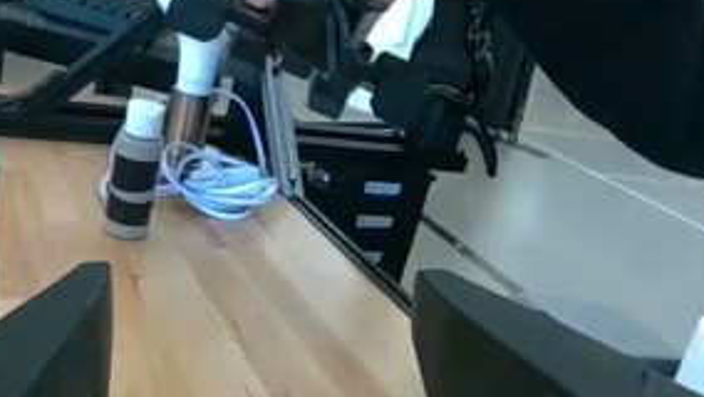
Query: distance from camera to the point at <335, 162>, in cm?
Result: The range from the camera to the point at <335, 162> is 98.6 centimeters.
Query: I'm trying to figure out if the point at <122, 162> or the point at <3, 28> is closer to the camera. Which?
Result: Comparing the point at <122, 162> and the point at <3, 28>, the smaller distance from the camera belongs to the point at <122, 162>.
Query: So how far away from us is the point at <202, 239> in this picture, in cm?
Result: The point at <202, 239> sits 58.0 centimeters from the camera.
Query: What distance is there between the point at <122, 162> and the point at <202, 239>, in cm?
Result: The actual distance between the point at <122, 162> and the point at <202, 239> is close to 8.2 centimeters.
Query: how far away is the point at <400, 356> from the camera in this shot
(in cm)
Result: The point at <400, 356> appears at a camera distance of 51.0 centimeters.
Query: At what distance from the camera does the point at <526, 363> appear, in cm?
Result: The scene depth at the point at <526, 363> is 8.2 centimeters.
